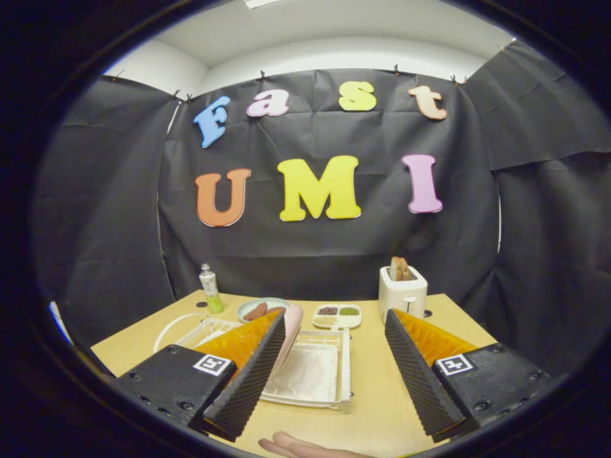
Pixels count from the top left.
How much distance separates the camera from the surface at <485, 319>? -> 650 millimetres
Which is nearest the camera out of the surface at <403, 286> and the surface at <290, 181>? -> the surface at <403, 286>
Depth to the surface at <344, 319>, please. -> 575 millimetres
